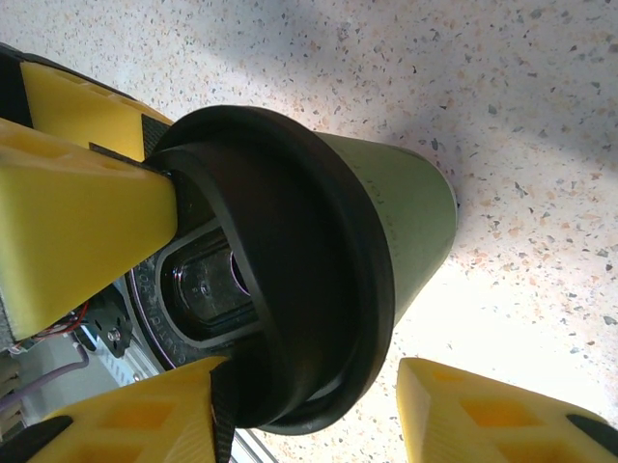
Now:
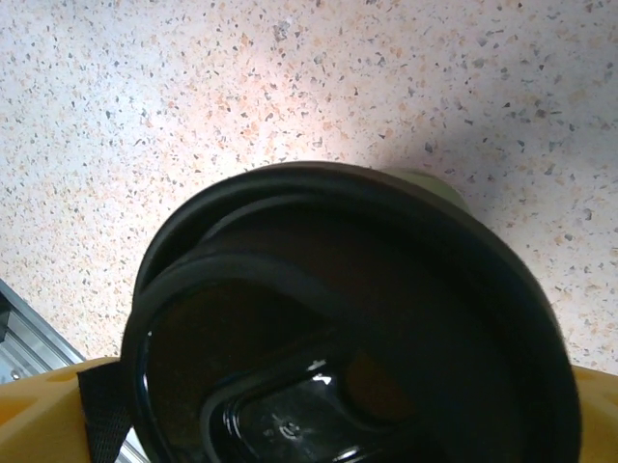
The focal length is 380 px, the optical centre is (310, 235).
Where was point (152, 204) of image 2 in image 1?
hidden
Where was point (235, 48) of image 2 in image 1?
[305, 55]
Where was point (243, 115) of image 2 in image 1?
[315, 112]
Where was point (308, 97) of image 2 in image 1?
[371, 85]
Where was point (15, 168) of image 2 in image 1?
hidden
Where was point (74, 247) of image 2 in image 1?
hidden
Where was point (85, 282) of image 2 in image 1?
hidden
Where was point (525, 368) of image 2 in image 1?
on the gripper
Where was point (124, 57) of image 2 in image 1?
[218, 83]
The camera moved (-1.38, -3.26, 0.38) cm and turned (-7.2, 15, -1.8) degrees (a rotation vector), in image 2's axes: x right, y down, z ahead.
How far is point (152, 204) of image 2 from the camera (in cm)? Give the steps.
Same point in image 1: hidden, so can't triangulate
Estimated depth ≈ 22.2 cm
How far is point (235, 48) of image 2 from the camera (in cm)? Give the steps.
Same point in image 1: (305, 55)
Lens distortion: small
Without the rotation = (305, 55) rotated by (7.2, -15, 1.8) degrees = (206, -18)
Parallax in y = -18 − 48 = -66 px
Pixels from centre = -18 − 235 = -253 px
Depth = (focal length × move down − pixels from centre × move ahead) ÷ parallax = (380 × (-3.26) − (-253) × 0.38) ÷ (-66) = (-1238.8 − (-96.14)) ÷ (-66) = -1142.66 ÷ (-66) = 17.3 cm
